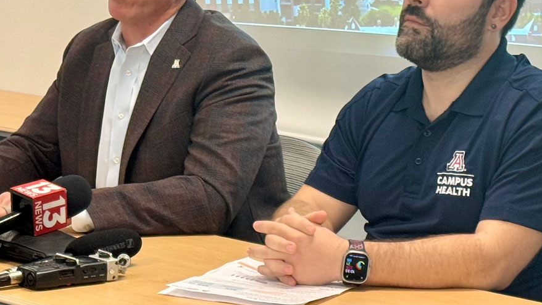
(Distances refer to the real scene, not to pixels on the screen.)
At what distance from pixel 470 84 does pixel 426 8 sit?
0.17 metres

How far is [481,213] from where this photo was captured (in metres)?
1.91

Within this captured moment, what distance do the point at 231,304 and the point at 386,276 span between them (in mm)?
281

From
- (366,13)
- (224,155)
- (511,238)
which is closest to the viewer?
(511,238)

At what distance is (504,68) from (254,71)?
57 cm

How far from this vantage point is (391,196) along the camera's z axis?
6.85ft

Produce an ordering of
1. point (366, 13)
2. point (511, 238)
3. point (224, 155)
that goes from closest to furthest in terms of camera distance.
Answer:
1. point (511, 238)
2. point (224, 155)
3. point (366, 13)

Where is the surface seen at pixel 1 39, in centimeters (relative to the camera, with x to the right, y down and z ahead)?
(-107, -45, 427)

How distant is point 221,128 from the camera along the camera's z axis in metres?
2.27

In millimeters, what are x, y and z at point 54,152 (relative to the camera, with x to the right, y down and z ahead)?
(-520, 1, 2576)

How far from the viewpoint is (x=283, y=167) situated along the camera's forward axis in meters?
2.47

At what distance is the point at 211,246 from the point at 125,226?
17cm

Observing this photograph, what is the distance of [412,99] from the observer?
213 centimetres

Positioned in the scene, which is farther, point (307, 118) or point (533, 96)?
point (307, 118)

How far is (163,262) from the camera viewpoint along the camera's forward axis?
185cm

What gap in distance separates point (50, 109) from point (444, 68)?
1002mm

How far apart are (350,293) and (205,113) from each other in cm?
74

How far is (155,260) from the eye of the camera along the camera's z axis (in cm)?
187

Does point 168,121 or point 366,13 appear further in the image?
point 366,13

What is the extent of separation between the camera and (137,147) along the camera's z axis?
2.37 m

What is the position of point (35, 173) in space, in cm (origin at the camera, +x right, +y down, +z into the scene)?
(-55, 5, 252)

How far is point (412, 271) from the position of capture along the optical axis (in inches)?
68.4

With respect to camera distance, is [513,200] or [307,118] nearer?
[513,200]
